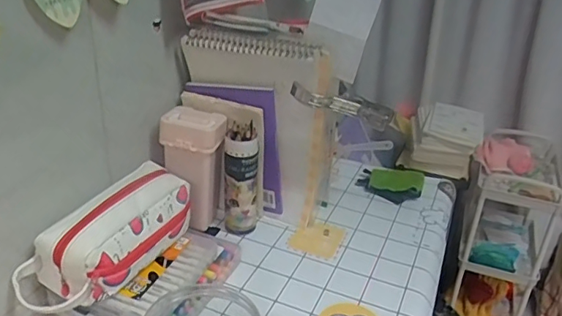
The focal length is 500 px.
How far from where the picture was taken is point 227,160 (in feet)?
2.330

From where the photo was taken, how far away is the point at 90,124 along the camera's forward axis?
0.614 metres

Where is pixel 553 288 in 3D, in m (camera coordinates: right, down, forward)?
(0.908, 0.435, 1.677)

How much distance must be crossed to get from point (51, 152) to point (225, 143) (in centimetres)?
22.8

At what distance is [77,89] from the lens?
0.578 m

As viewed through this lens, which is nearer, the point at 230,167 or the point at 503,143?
the point at 230,167

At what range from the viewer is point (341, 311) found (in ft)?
2.106

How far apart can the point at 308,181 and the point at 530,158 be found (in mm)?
1056

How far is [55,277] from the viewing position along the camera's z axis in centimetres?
56.0

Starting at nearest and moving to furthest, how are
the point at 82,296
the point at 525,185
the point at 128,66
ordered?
the point at 82,296, the point at 128,66, the point at 525,185

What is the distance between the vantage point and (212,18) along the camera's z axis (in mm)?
704

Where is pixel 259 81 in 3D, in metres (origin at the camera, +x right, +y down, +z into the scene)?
(-0.031, -0.108, 0.712)

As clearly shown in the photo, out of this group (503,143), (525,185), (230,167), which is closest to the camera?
(230,167)

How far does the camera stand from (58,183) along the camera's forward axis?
586 millimetres

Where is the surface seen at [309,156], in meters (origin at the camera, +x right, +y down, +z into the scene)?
(0.043, -0.003, 0.751)

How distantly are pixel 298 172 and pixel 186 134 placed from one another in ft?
0.594

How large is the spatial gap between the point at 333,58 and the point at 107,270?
1.329 ft

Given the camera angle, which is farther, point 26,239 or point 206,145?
point 206,145

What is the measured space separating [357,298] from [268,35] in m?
0.370

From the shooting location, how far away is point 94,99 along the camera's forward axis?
60.6 centimetres

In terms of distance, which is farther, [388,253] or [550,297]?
[550,297]

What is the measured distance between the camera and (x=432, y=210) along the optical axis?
875 mm

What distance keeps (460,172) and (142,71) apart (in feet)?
3.710
